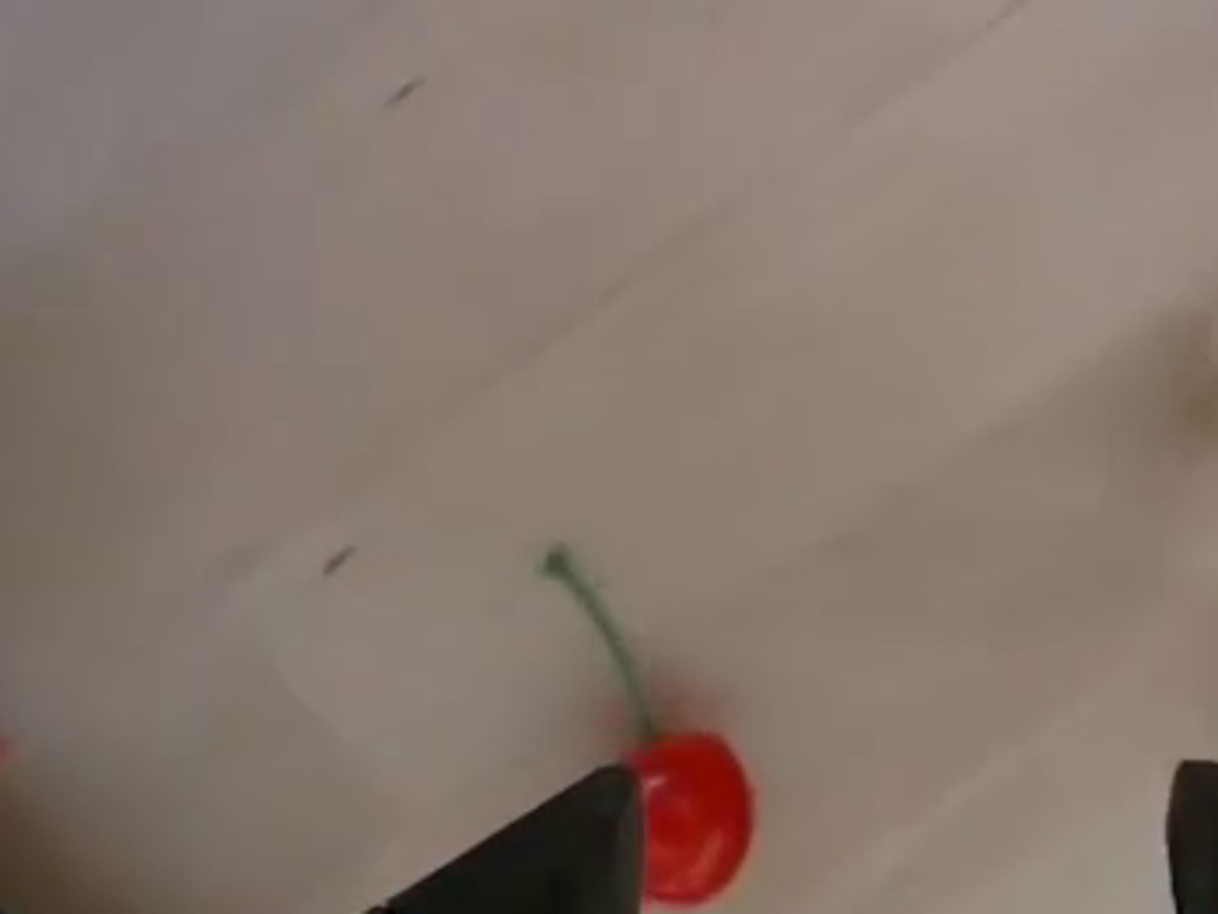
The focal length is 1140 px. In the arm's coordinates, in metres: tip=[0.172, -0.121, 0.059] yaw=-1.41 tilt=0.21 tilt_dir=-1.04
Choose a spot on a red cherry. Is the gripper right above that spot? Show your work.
Red cherry: pixel (698, 796)
Going straight down, the gripper lands at: (755, 622)
Error right in the image ≈ -0.011 m
Error up in the image ≈ -0.024 m
Image right, in the arm's axes = (cos(yaw), sin(yaw)) = (cos(-1.41), sin(-1.41)) = (0.160, -0.987)
Image up, in the arm's axes = (-sin(yaw), cos(yaw)) = (0.987, 0.160)
Move = error right × image right + error up × image up = -0.011 × (0.160, -0.987) + (-0.024) × (0.987, 0.160) = (-0.025, 0.007) m
New position = tip + move = (0.172, -0.121) + (-0.025, 0.007) = (0.147, -0.114) m
Length of the move = √((-0.025)² + 0.007²) = 0.026 m
Lined up (within 0.02 m)? 0.026 ≥ 0.02, so no
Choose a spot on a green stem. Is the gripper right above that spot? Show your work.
Green stem: pixel (558, 569)
Going straight down, the gripper lands at: (755, 622)
Error right in the image ≈ -0.029 m
Error up in the image ≈ 0.010 m
Image right, in the arm's axes = (cos(yaw), sin(yaw)) = (cos(-1.41), sin(-1.41)) = (0.160, -0.987)
Image up, in the arm's axes = (-sin(yaw), cos(yaw)) = (0.987, 0.160)
Move = error right × image right + error up × image up = -0.029 × (0.160, -0.987) + 0.010 × (0.987, 0.160) = (0.005, 0.030) m
New position = tip + move = (0.172, -0.121) + (0.005, 0.030) = (0.177, -0.091) m
Length of the move = √(0.005² + 0.030²) = 0.030 m
Lined up (within 0.02 m)? 0.030 ≥ 0.02, so no
